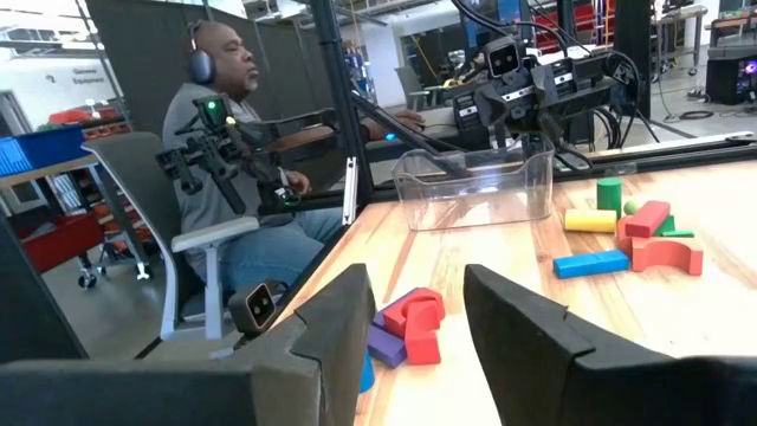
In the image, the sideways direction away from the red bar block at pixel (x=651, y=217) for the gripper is left.
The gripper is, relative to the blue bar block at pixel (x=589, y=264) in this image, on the left.
